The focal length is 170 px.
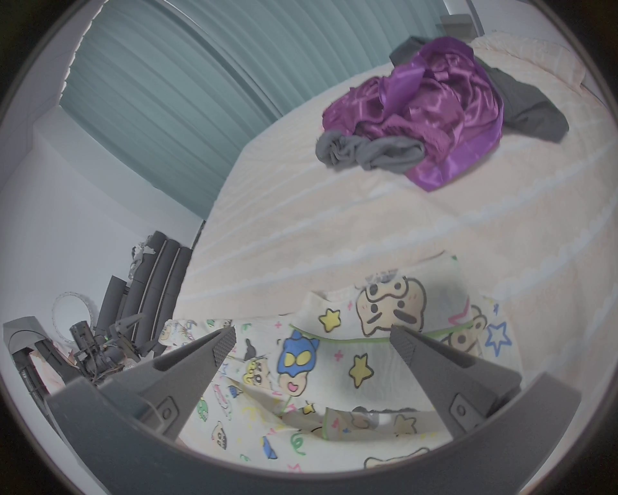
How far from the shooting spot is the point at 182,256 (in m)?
1.639

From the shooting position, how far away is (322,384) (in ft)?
0.346

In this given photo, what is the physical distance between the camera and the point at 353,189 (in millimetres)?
228

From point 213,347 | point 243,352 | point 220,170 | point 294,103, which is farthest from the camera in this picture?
point 220,170

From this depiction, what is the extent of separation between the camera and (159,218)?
58.90 inches

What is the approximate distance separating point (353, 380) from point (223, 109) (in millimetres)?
1709

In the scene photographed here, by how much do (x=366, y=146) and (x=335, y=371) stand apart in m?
0.264

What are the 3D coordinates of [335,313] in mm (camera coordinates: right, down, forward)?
(24, 59, 143)

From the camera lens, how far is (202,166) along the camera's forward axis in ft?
4.703

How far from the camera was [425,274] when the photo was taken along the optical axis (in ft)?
0.315

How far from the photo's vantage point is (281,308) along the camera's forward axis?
19.2 cm

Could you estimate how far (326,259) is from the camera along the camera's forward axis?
195 mm

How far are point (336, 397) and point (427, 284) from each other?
10.4 centimetres

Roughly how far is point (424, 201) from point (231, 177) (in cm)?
82.2

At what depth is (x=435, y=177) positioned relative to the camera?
0.153 meters

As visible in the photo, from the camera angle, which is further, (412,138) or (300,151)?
(300,151)

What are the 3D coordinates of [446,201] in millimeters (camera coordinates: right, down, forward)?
(149, -49, 145)

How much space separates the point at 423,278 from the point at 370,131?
225mm

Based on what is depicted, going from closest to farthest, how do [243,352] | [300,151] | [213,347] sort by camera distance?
[213,347]
[243,352]
[300,151]

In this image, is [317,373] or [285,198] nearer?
[317,373]

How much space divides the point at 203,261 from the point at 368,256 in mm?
445

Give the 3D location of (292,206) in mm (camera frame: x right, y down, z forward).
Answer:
(-28, -73, 291)

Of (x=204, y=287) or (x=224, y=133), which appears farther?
(x=224, y=133)
